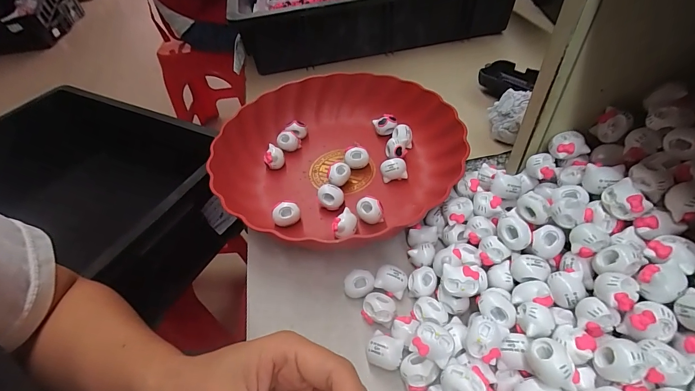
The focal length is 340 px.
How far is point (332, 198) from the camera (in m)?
0.317
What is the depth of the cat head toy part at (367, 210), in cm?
31.0
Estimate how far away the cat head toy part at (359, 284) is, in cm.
26.9
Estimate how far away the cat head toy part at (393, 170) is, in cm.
34.7
